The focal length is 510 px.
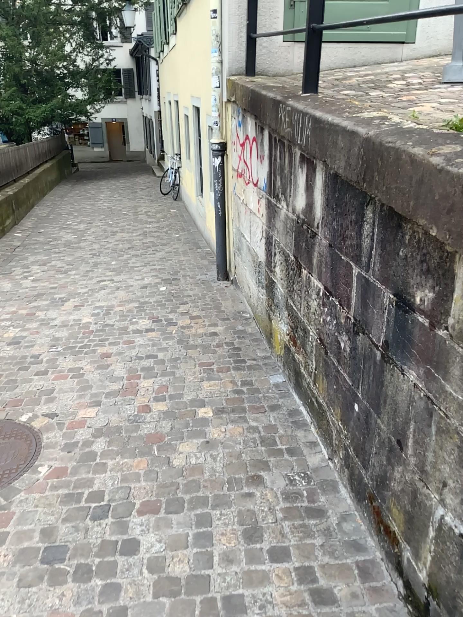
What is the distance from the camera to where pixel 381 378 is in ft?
5.80

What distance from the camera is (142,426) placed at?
9.05ft

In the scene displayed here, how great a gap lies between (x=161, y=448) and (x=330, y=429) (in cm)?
84

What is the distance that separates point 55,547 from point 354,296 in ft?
4.89

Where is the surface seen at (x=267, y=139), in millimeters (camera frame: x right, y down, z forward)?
(233, -1017, 3221)

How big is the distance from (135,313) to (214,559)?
2.77 meters

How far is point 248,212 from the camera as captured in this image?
13.4 feet

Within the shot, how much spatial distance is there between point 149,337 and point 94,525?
1.95 metres

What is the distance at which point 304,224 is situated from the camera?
2.53m

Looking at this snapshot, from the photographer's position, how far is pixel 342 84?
337cm

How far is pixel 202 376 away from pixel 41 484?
1214mm

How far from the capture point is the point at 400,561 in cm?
169

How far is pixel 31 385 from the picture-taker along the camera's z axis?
10.7 ft

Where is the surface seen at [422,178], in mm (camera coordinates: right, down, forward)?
(470, -303, 1259)

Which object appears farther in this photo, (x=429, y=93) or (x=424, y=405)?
(x=429, y=93)

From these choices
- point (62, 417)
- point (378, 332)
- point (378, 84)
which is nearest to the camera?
point (378, 332)

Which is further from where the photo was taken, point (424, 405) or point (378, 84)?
point (378, 84)

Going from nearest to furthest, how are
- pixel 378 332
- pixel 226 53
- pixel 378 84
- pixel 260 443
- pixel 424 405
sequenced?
pixel 424 405, pixel 378 332, pixel 260 443, pixel 378 84, pixel 226 53

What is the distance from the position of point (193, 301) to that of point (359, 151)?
124 inches

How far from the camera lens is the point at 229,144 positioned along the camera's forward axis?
4.45 metres

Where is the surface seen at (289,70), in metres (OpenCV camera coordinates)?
(0.50, -1.97, 4.37)

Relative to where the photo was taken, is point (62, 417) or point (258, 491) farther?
point (62, 417)

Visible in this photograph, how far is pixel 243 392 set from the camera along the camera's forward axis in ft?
10.0
